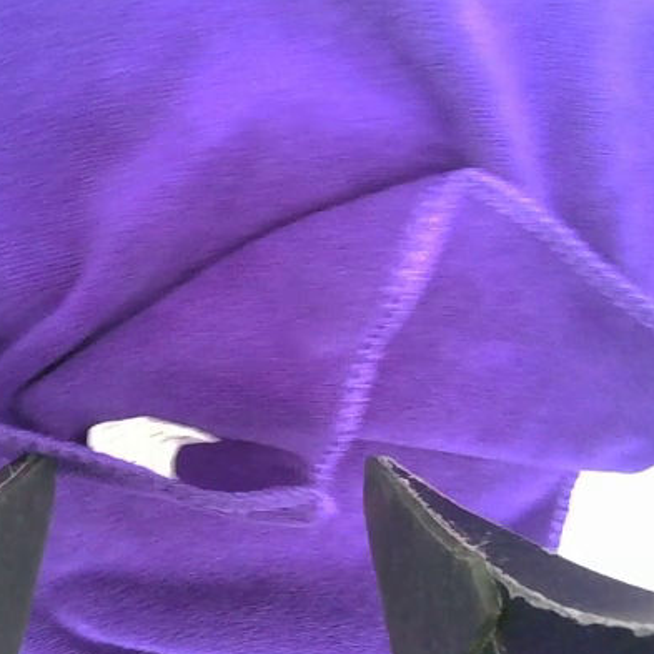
**Question:** is the purple cloth @ (335, 212) left of the jaws
[A] Yes
[B] No
**Answer:** [B] No

**Question:** Along the line the hand is pointing, how far ahead of the fingertips does the purple cloth @ (335, 212) lie?
[A] 1 centimetre
[B] 2 centimetres
[C] 8 centimetres
[D] 4 centimetres
**Answer:** [D] 4 centimetres

